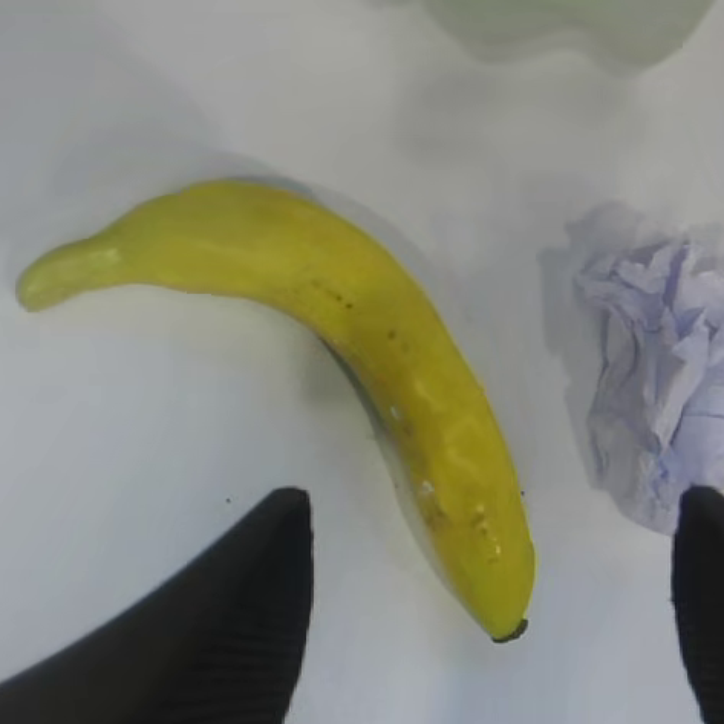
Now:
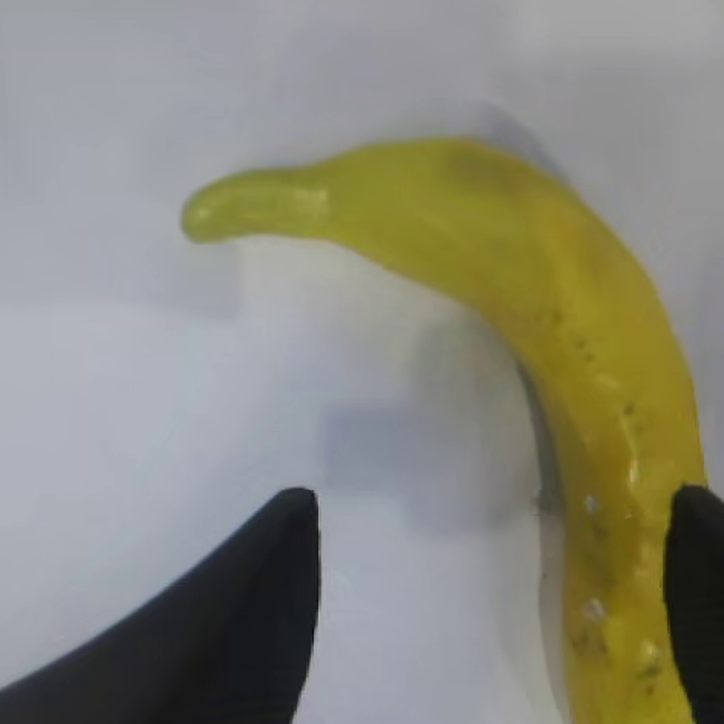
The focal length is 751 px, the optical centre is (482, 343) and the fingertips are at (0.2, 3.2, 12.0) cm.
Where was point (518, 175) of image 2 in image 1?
[256, 193]
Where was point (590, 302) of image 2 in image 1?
[332, 267]
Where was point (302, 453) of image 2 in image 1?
[161, 440]
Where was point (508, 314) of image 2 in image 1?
[279, 292]
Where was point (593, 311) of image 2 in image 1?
[337, 272]
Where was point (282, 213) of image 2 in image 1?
[90, 272]
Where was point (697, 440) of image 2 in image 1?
[450, 342]
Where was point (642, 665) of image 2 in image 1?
[471, 515]
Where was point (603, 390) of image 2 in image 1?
[368, 326]
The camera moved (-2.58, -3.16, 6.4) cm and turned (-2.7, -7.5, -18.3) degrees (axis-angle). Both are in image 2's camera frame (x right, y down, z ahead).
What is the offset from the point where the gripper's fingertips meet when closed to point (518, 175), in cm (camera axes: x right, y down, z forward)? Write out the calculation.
Match in image 1: (256, 193)
Lens distortion: small
With the camera's turn undone = (256, 193) rotated by (2.7, 7.5, 18.3) degrees = (419, 113)
Shift in x = 419 − 518 = -99 px
Pixels from centre = 419 − 482 = -63 px
Depth = (focal length × move right − pixels from centre × move ahead) / shift = (751 × (-2.58) − (-63) × 6.4) / (-99) = (-1937.58 − (-403.2)) / (-99) = -1534.38 / (-99) = 15.5 cm
Right of the camera = (x − centre x) × depth / focal length = (518 − 482) × 15.5 / 751 = 0.7 cm
Down from the camera = (y − centre y) × depth / focal length = (175 − 343) × 15.5 / 751 = -3.5 cm
From the fingertips = (right, down, depth) − fingertips = (0.7, -3.5, 15.5) − (0.2, 3.2, 12.0) = (0.5, -6.7, 3.5) cm
Would closing now pinch that exact spot? no
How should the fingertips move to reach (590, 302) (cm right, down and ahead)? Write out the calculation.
Match in image 1: (332, 267)
Lens distortion: small
With the camera's turn undone = (332, 267) rotated by (2.7, 7.5, 18.3) degrees = (466, 205)
Shift in x = 466 − 590 = -124 px
Pixels from centre = 466 − 482 = -16 px
Depth = (focal length × move right − pixels from centre × move ahead) / shift = (751 × (-2.58) − (-16) × 6.4) / (-124) = (-1937.58 − (-102.4)) / (-124) = -1835.18 / (-124) = 14.8 cm
Right of the camera = (x − centre x) × depth / focal length = (590 − 482) × 14.8 / 751 = 2.1 cm
Down from the camera = (y − centre y) × depth / focal length = (302 − 343) × 14.8 / 751 = -0.8 cm
From the fingertips = (right, down, depth) − fingertips = (2.1, -0.8, 14.8) − (0.2, 3.2, 12.0) = (1.9, -4.0, 2.8) cm
Would closing now pinch that exact spot? no
